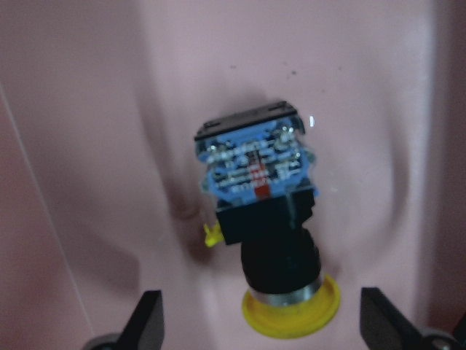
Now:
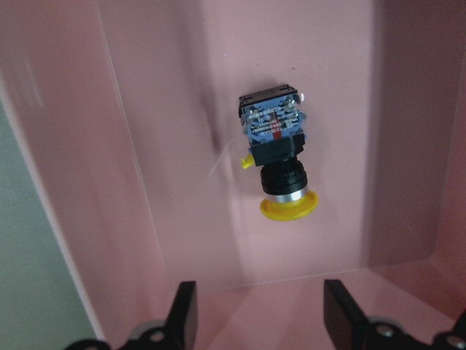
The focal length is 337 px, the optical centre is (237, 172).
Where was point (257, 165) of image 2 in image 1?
[229, 242]
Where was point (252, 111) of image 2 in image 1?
[215, 149]
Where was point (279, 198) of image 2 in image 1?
[272, 300]
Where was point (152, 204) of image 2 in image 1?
[80, 289]
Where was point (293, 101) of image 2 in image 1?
[291, 130]
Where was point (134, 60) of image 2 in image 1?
[27, 65]
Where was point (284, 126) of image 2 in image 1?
[274, 176]
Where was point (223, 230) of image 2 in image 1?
[192, 328]
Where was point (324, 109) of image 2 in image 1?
[349, 142]
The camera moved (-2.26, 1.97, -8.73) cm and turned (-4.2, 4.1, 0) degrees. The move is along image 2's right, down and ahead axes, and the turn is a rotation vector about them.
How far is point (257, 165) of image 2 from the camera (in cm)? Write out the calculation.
Match in image 1: (229, 242)
Lens distortion: small
Corrected for the turn = (229, 242) rotated by (4.2, -4.1, 0) degrees = (205, 217)
Parallax in x = 205 - 257 = -52 px
Pixels from centre = 205 - 237 = -32 px
Depth = (focal length * move right - pixels from centre * move ahead) / parallax = (337 * (-2.26) - (-32) * (-8.73)) / (-52) = (-761.62 - 279.36) / (-52) = -1040.98 / (-52) = 20.0 cm
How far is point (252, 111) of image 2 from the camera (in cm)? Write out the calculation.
Match in image 1: (215, 149)
Lens distortion: small
Corrected for the turn = (215, 149) rotated by (4.2, -4.1, 0) degrees = (190, 124)
Parallax in x = 190 - 252 = -62 px
Pixels from centre = 190 - 237 = -47 px
Depth = (focal length * move right - pixels from centre * move ahead) / parallax = (337 * (-2.26) - (-47) * (-8.73)) / (-62) = (-761.62 - 410.31) / (-62) = -1171.93 / (-62) = 18.9 cm
